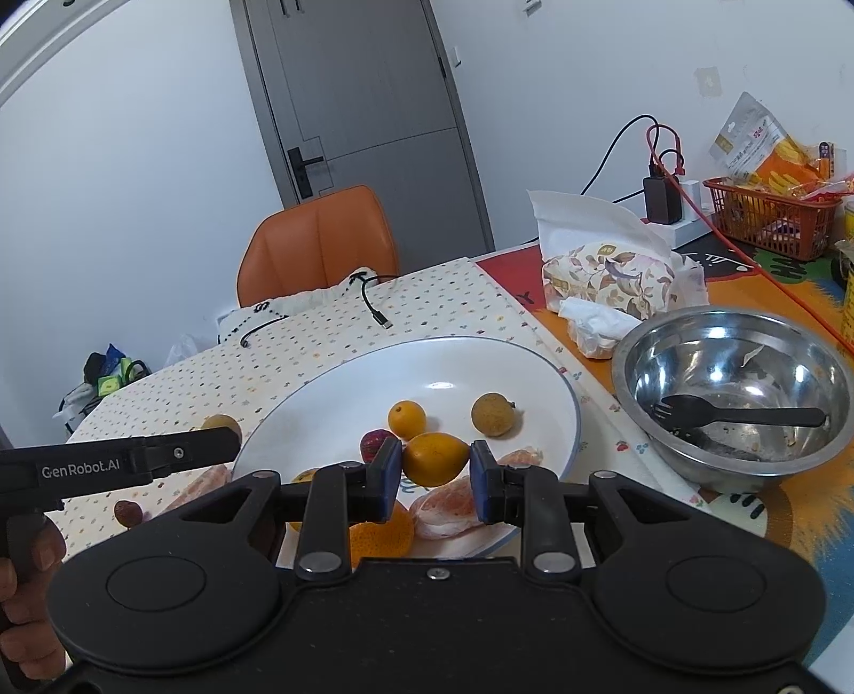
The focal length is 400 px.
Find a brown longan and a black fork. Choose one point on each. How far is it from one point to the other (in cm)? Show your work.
Brown longan: at (491, 413), depth ~ 23.2 cm
Black fork: at (736, 417), depth ~ 17.9 cm
Offset in the image plane ~ 13.8 cm
Depth offset = 23.2 - 17.9 = 5.3 cm
Total distance = sqrt(offset in the image plane**2 + depth offset**2) = sqrt(13.8**2 + 5.3**2) = 14.8 cm
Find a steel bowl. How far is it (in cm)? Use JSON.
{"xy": [736, 341], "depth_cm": 20.2}
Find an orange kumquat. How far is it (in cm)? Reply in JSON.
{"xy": [435, 458], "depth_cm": 12.7}
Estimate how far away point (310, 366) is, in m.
0.42
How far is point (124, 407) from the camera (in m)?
0.48
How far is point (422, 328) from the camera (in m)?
0.43
